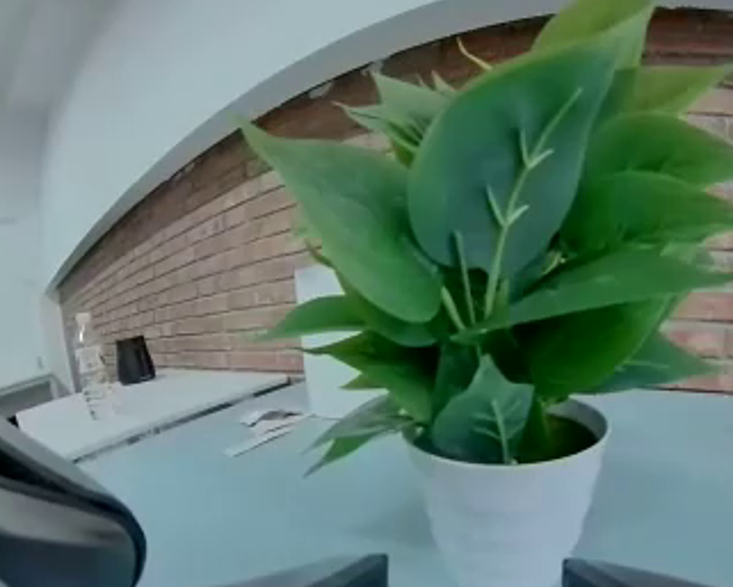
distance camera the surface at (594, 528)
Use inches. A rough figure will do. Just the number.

6

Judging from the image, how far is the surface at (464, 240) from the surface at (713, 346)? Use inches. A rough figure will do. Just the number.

22

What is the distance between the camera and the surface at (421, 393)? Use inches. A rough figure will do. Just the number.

5

